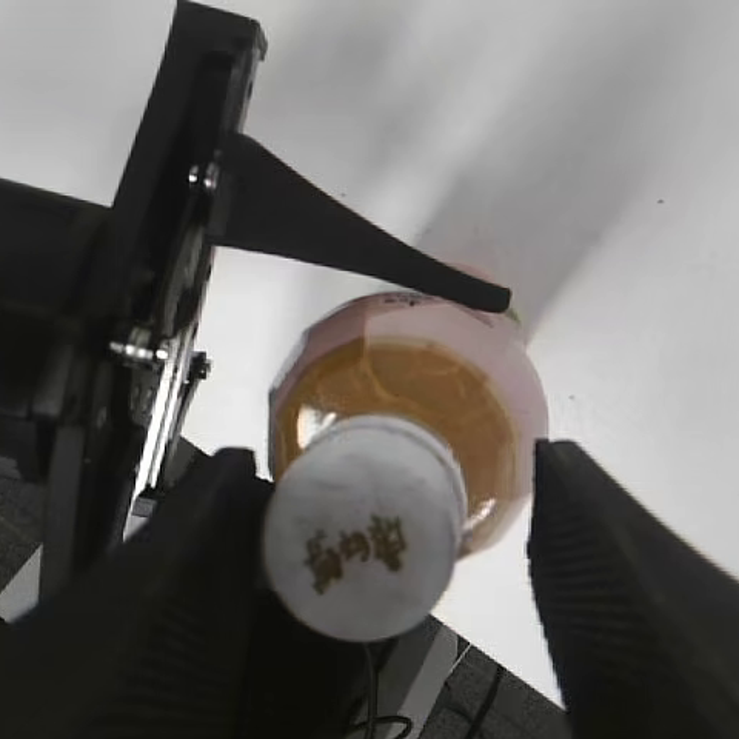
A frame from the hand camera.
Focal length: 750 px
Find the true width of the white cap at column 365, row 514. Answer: 1.1in
